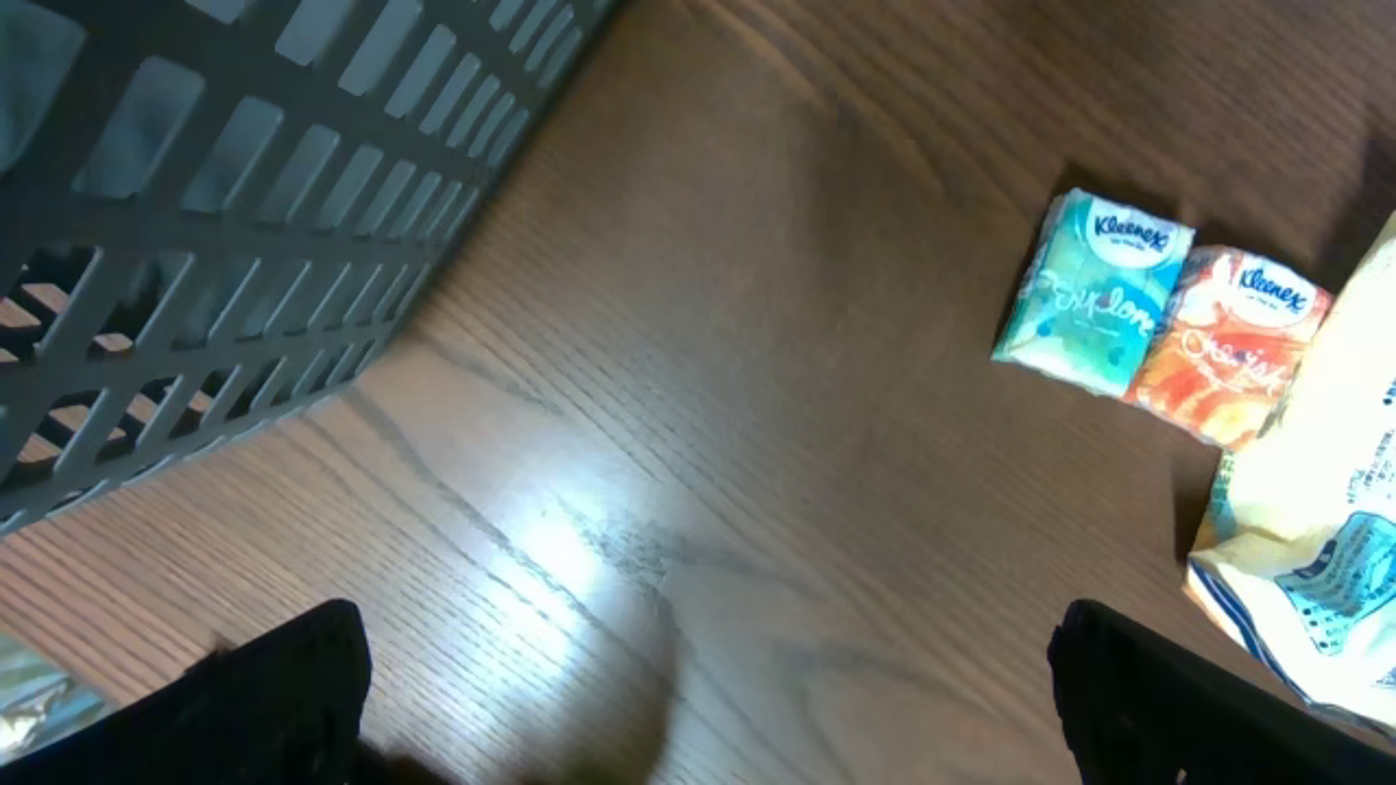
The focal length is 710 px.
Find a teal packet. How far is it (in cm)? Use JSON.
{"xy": [1113, 251], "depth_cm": 28.1}
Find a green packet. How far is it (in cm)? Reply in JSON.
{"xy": [51, 705], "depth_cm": 36.7}
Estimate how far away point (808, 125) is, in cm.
31.3
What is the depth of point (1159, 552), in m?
0.32
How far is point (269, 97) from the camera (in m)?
0.14
